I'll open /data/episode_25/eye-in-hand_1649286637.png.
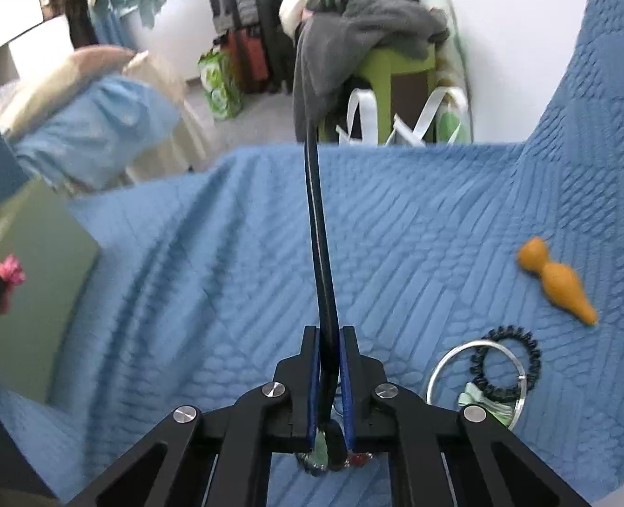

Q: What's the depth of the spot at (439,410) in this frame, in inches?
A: around 2.7 inches
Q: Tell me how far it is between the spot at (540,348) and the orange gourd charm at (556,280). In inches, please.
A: around 2.0 inches
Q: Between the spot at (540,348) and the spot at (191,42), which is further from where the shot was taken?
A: the spot at (191,42)
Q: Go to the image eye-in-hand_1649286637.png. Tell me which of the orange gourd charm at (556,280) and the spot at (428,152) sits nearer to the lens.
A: the orange gourd charm at (556,280)
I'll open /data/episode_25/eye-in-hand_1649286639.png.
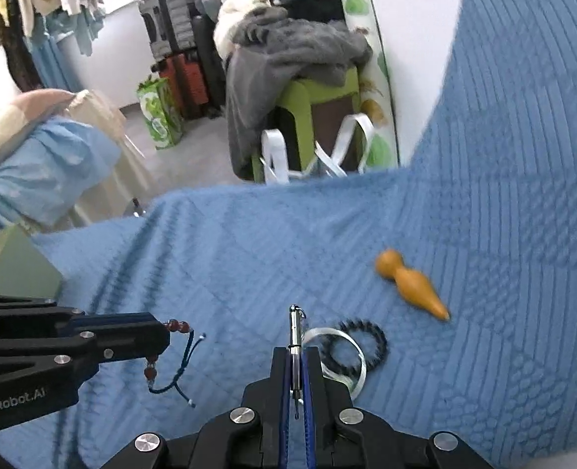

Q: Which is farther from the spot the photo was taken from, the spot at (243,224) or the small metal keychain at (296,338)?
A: the spot at (243,224)
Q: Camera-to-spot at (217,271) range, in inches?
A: around 11.9 inches
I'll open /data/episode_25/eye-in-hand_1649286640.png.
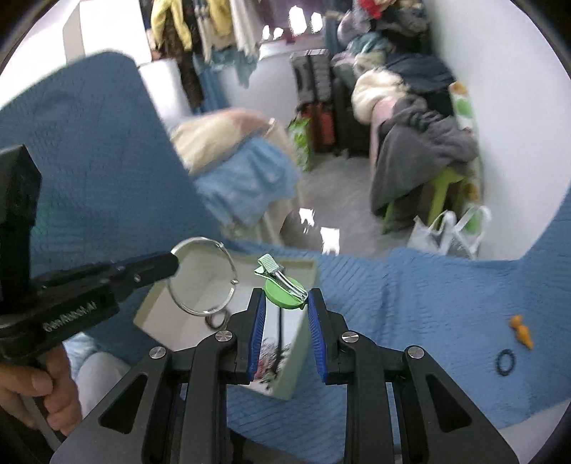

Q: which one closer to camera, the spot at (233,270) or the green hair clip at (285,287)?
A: the green hair clip at (285,287)
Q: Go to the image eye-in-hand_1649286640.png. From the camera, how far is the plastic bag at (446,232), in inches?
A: around 17.1 inches
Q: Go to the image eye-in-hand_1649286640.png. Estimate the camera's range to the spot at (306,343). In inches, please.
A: around 11.0 inches
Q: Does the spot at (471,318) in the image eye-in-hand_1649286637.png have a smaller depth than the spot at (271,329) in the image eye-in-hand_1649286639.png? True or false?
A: true
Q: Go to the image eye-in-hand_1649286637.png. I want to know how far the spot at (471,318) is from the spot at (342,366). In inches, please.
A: around 4.7 inches
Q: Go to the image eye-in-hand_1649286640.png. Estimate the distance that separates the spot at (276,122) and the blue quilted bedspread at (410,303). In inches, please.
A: around 30.2 inches
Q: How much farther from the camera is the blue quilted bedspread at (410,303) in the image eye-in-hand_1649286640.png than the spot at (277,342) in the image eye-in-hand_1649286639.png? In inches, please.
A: 2.5 inches
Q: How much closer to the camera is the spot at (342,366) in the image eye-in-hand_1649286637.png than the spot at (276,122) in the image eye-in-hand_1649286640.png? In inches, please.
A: 26.8 inches
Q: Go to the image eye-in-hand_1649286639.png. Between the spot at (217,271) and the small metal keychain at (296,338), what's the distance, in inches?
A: around 7.8 inches
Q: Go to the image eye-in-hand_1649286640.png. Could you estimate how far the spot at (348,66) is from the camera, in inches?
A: around 42.4 inches
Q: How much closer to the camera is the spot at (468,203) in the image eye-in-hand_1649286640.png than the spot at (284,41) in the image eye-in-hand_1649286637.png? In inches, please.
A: 19.2 inches
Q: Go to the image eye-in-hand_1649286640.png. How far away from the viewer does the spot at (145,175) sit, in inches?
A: around 11.9 inches
